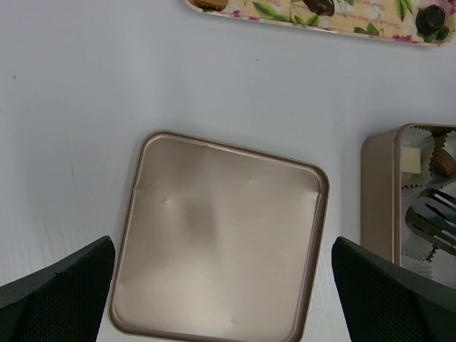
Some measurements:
Suppose the pink-and-cream floral rectangular tray at column 366, row 11 gets nudged to the right in the picture; would it end up more centred? no
Sorting the image centre and the pink-and-cream floral rectangular tray at column 366, row 11 by x descending, which comes first, the centre or the object? the object
Would turning the camera left reduce the error in centring the square tan metal tin at column 379, row 202? no
